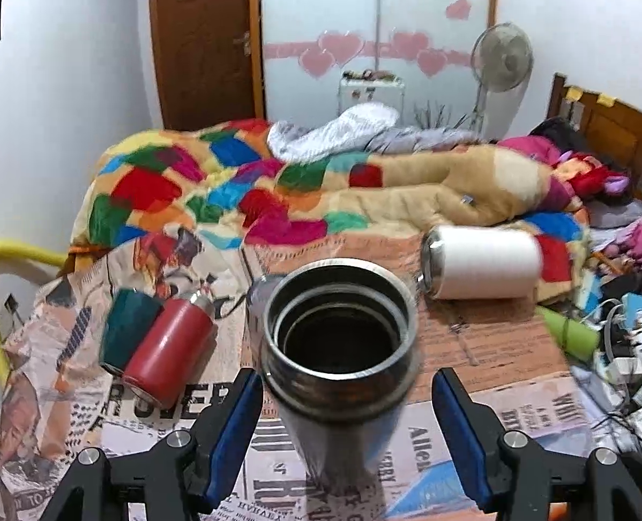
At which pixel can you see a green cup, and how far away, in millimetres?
column 128, row 329, 295 millimetres
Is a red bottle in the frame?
yep
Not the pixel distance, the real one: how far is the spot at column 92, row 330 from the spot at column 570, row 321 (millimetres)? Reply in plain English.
Around 889 millimetres.
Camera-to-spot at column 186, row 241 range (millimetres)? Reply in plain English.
Depth: 539 millimetres.
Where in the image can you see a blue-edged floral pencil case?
I can't find the blue-edged floral pencil case in this picture.
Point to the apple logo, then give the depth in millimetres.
I'd need a view that shows the apple logo, and this one doesn't.
